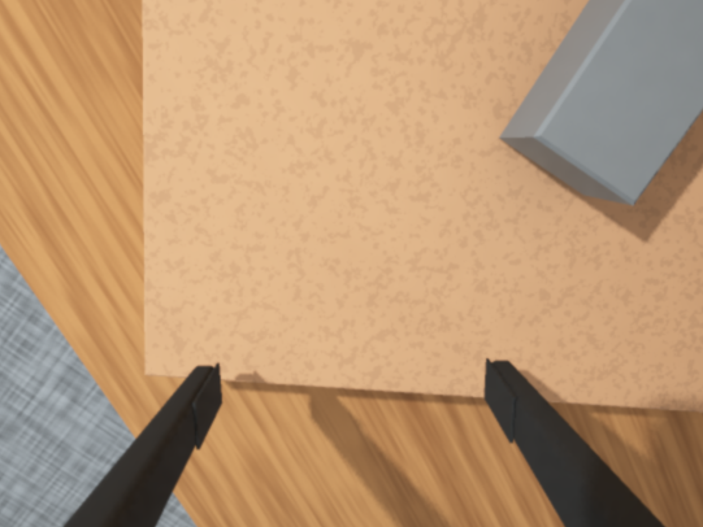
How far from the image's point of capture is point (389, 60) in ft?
0.493

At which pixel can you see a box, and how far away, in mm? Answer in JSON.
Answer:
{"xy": [416, 209], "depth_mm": 160}

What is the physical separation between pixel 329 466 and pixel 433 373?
8.3 cm

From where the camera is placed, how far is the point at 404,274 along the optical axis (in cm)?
16.4

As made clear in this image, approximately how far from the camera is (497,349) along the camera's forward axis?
0.559ft

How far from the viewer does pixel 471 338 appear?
169 millimetres

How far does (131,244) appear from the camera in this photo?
0.202 metres

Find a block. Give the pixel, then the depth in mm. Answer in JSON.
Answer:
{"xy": [637, 75], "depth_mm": 125}

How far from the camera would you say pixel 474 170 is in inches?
6.21

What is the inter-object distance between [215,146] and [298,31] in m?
0.039

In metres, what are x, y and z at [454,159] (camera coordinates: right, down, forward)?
(0.030, -0.030, 0.157)

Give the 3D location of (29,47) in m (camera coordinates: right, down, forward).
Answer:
(-0.110, -0.073, 0.186)

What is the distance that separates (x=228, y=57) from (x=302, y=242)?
55mm

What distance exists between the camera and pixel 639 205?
0.162 meters

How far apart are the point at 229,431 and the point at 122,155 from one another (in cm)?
11.6

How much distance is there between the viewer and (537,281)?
0.166 metres
